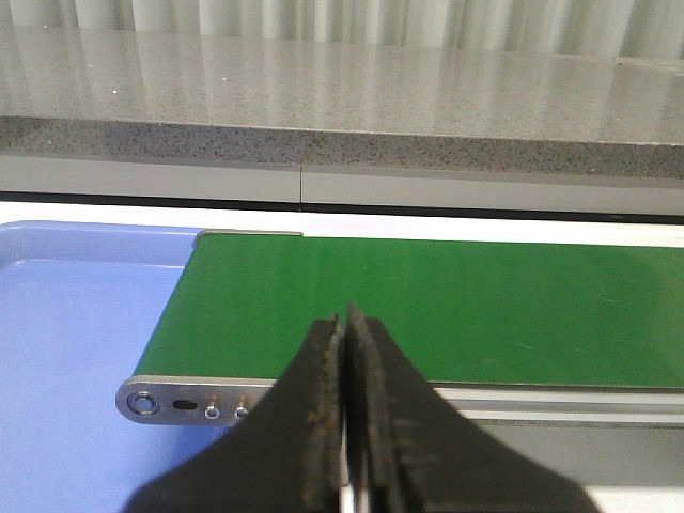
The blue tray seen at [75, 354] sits 36.6 centimeters from the camera.
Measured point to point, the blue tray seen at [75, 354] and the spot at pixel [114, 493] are 12.1 centimeters apart.
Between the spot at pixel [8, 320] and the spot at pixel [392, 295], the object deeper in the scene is the spot at pixel [8, 320].
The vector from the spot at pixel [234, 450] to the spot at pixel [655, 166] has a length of 61.3 centimeters.
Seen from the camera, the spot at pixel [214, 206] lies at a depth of 59.8 centimeters.
